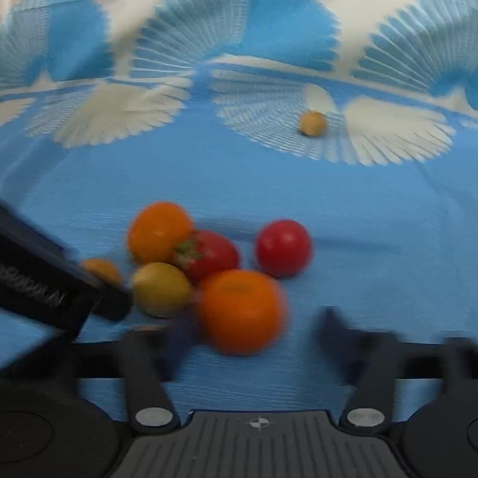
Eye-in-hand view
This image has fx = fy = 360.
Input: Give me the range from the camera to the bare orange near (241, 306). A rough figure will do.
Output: 13cm
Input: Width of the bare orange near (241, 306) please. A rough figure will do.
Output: 4cm
